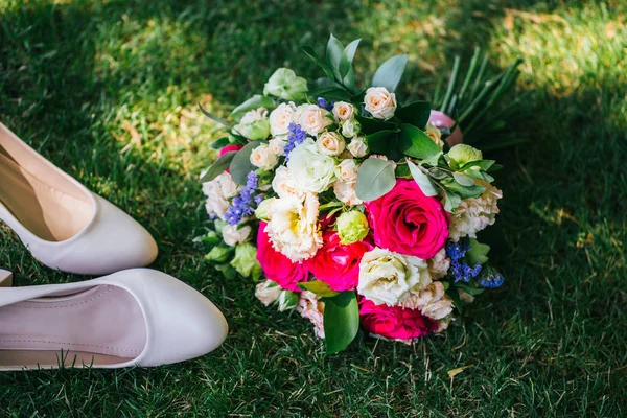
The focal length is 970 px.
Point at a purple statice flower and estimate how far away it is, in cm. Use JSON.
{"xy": [245, 201], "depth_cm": 89.1}
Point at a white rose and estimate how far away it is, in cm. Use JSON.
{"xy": [391, 276], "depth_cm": 82.6}
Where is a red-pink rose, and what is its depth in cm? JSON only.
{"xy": [409, 221], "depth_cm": 81.5}
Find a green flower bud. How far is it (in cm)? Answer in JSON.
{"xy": [286, 85], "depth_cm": 91.7}
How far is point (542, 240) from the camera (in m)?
1.052
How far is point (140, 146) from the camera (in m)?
1.108
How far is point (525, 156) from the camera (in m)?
1.138
